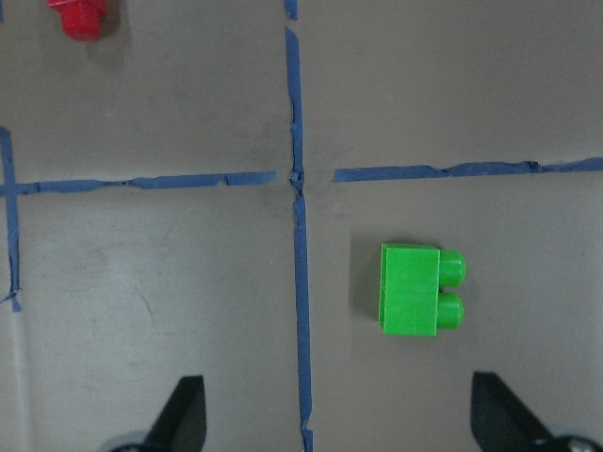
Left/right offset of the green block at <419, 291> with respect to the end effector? right by 7.0 centimetres
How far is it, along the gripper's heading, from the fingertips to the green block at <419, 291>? 15.1 centimetres
